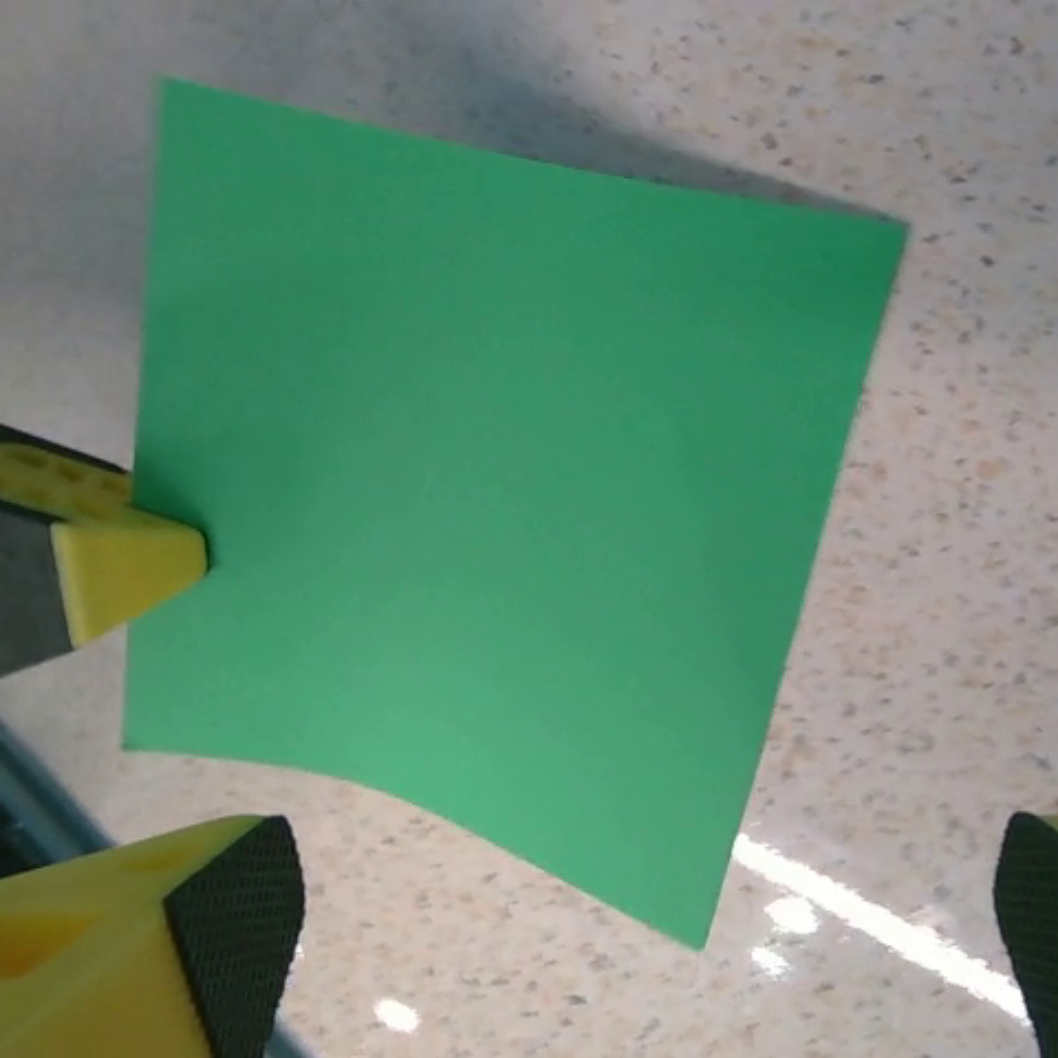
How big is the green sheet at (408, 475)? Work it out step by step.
True size ~ 18.4 cm
Opposite edges: (142, 401), (802, 587)
Size in the image = sqrt((802 - 142)**2 + (587 - 401)**2) = 686 px
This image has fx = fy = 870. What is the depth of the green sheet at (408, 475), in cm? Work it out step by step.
Depth = focal length * true size / size in the image = 870 * 18.4 / 686 = 23.3 cm
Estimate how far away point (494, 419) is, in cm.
23.2
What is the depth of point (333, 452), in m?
0.237
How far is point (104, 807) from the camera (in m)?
0.425
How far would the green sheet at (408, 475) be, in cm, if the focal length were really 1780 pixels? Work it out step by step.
Depth = focal length * true size / size in the image = 1780 * 18.4 / 686 = 47.7 cm
